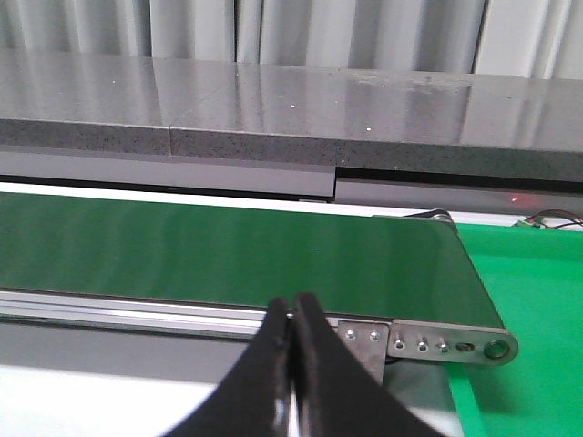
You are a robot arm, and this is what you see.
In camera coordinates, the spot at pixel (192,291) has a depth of thirty-two centimetres.
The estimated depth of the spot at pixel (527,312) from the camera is forty-two centimetres.
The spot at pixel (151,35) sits one hundred nineteen centimetres from the camera.
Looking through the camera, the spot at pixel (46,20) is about one hundred twenty-two centimetres away.
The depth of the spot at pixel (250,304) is thirty-one centimetres.
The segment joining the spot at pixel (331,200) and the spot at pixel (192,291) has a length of thirty-five centimetres.
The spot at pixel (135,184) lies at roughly sixty-four centimetres from the camera.
